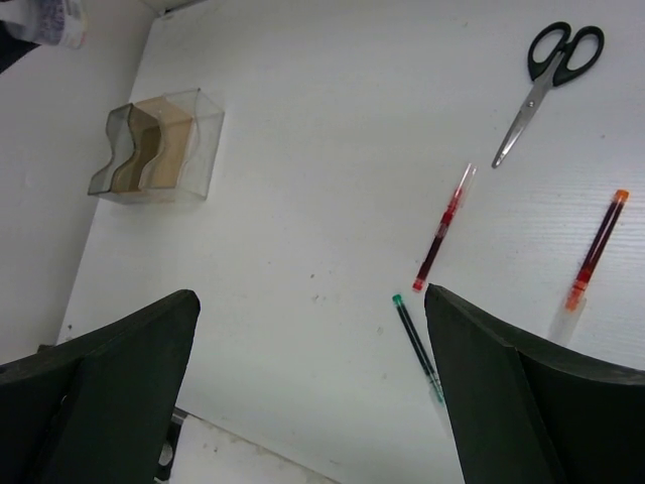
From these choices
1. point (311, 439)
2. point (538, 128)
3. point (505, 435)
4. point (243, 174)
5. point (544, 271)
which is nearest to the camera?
point (505, 435)

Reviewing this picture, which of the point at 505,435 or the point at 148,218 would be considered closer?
the point at 505,435

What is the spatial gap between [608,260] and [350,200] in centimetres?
26.4

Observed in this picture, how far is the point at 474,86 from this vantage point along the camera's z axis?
0.43 m

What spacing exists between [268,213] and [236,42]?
0.33m

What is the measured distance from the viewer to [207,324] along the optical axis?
0.55 meters

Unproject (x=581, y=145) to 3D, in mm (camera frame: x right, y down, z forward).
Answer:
(239, -92, 367)

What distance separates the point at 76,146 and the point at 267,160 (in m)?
0.46

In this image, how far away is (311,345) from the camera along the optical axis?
1.508ft

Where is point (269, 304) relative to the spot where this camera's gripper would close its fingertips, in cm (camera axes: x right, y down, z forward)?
(-6.4, 5.5, 35.5)

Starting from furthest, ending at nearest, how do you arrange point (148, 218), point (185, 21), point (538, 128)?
point (185, 21), point (148, 218), point (538, 128)

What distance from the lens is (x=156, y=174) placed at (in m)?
0.65

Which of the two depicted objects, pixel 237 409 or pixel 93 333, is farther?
pixel 237 409

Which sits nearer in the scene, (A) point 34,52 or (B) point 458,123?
(B) point 458,123

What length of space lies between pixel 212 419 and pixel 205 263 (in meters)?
0.21

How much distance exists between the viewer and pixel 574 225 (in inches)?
13.93

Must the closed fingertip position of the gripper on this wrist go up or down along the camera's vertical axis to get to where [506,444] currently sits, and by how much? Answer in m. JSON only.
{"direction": "down", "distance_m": 0.023}

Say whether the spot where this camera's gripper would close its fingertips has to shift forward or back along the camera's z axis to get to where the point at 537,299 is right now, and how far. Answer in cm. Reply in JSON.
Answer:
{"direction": "forward", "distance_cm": 20.6}

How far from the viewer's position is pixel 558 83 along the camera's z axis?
386 millimetres

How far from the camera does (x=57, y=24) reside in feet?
1.25

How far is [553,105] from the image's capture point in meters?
0.39

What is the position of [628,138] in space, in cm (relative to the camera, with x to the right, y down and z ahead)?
(27.0, -9.4, 34.9)

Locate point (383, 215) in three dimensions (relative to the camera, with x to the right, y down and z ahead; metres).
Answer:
(0.067, -0.034, 0.453)

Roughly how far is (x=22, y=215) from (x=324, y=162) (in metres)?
0.57

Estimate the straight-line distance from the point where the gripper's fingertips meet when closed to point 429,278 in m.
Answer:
0.28

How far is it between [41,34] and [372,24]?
38.0cm

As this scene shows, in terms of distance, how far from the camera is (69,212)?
766 mm
